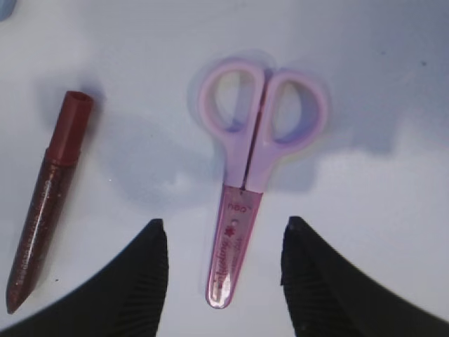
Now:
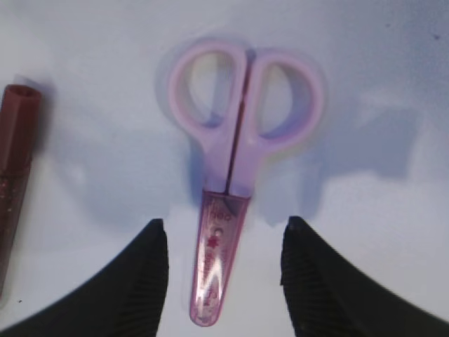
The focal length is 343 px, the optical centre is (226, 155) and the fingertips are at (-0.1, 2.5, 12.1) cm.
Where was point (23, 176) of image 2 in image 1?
[73, 167]
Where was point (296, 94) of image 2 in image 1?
[305, 107]
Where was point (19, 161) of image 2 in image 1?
[72, 154]
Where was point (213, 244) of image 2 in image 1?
[229, 233]
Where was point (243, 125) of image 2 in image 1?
[260, 131]
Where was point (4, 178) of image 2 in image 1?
[58, 167]
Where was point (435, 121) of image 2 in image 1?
[422, 131]
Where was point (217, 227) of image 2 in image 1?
[234, 218]
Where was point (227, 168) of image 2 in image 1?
[245, 167]
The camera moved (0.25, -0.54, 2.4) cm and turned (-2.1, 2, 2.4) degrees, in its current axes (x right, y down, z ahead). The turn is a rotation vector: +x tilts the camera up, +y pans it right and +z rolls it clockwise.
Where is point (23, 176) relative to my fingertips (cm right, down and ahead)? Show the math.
In image 1: (73, 167)
Lens distortion: small
Corrected for the turn = (73, 167) rotated by (2.1, -2, -2.4) degrees = (59, 161)
Shift in x = 59 − 23 = 36 px
Pixels from centre = 59 − 226 = -167 px
Depth = (focal length × move right − pixels from centre × move ahead) ÷ shift = (343 × 0.25 − (-167) × 2.4) ÷ 36 = (85.75 − (-400.8)) ÷ 36 = 486.55 ÷ 36 = 13.5 cm
Right of the camera = (x − centre x) × depth ÷ focal length = (23 − 226) × 13.5 ÷ 343 = -8.0 cm
Down from the camera = (y − centre y) × depth ÷ focal length = (176 − 155) × 13.5 ÷ 343 = 0.8 cm
Offset = (right, down, depth) − fingertips = (-8.0, 0.8, 13.5) − (-0.1, 2.5, 12.1) = (-7.9, -1.7, 1.4) cm
Between the fingers? no
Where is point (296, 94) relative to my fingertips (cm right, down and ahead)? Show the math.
In image 1: (305, 107)
Lens distortion: small
Corrected for the turn = (305, 107) rotated by (2.1, -2, -2.4) degrees = (291, 91)
Shift in x = 291 − 296 = -5 px, too small to triangulate
Depth ≈ 12.0 cm
Right of the camera = (x − centre x) × depth ÷ focal length = (296 − 226) × 12.0 ÷ 343 = 2.4 cm
Down from the camera = (y − centre y) × depth ÷ focal length = (94 − 155) × 12.0 ÷ 343 = -2.1 cm
Offset = (right, down, depth) − fingertips = (2.4, -2.1, 12.0) − (-0.1, 2.5, 12.1) = (2.5, -4.6, -0.1) cm
Between the fingers? no
